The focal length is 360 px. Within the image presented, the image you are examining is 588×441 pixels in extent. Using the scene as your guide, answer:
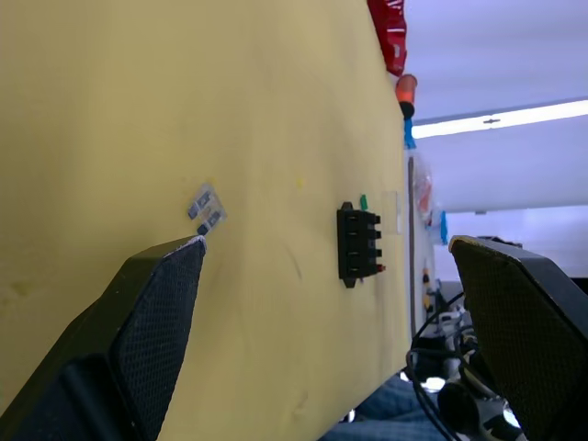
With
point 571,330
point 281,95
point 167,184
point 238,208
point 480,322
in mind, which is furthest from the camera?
point 281,95

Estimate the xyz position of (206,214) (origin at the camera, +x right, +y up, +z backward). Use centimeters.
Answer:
(-3.7, 0.1, -15.5)

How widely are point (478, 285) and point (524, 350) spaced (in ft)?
0.066

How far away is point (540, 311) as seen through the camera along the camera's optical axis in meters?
0.065

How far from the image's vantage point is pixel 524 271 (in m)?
0.071

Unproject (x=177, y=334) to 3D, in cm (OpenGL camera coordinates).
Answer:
(-2.5, -2.6, -8.0)

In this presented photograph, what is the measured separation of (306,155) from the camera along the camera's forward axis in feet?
0.906

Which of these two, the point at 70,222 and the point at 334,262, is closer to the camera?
the point at 70,222

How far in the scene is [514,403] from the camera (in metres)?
0.073

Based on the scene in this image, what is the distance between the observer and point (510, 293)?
7.4 centimetres

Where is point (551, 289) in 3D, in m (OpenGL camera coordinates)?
(0.048, -0.013, -0.066)

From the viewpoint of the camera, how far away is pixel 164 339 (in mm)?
72

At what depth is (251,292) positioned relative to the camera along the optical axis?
18.4 centimetres

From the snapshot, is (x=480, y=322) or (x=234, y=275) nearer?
(x=480, y=322)

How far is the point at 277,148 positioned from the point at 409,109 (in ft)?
2.152

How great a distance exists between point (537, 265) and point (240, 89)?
0.164 meters

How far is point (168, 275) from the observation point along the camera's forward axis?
2.98 inches

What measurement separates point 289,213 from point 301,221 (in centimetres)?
2.0

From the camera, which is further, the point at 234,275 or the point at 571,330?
the point at 234,275

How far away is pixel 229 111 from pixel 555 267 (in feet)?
0.500

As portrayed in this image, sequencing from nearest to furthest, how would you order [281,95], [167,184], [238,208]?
[167,184] → [238,208] → [281,95]

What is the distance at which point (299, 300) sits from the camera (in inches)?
9.46

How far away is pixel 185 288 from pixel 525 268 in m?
0.075
